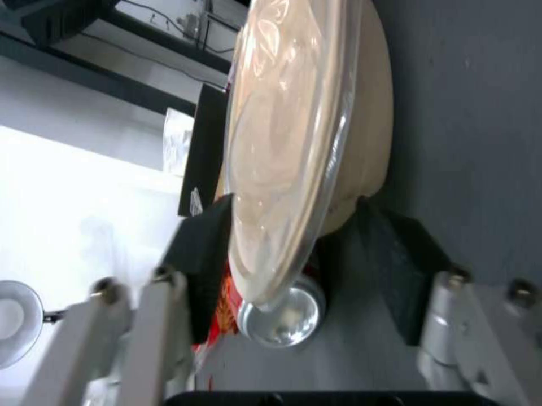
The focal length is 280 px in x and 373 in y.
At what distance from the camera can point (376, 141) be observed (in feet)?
0.45

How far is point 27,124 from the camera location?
64.6 cm

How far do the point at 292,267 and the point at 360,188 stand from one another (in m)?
0.05

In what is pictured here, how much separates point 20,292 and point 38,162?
0.824ft

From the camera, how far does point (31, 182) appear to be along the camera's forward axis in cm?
66.8

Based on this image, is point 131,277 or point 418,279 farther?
point 131,277

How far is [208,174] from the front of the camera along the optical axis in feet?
2.09

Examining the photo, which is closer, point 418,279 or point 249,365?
point 418,279

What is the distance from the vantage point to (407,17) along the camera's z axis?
0.15 metres

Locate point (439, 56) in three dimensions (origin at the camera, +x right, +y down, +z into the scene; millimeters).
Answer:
(77, -52, 124)

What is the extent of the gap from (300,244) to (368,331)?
0.06 meters

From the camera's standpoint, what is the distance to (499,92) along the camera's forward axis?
9.8 cm

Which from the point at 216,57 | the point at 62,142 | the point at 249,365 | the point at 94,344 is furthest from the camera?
the point at 216,57

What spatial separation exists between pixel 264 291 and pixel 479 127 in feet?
0.33

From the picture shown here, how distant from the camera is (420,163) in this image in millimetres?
125

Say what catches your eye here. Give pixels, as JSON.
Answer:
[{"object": "container", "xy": [294, 141]}]

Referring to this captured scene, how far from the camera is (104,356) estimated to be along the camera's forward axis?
67 mm

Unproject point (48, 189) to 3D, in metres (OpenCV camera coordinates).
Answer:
(-0.559, -0.032, 0.683)
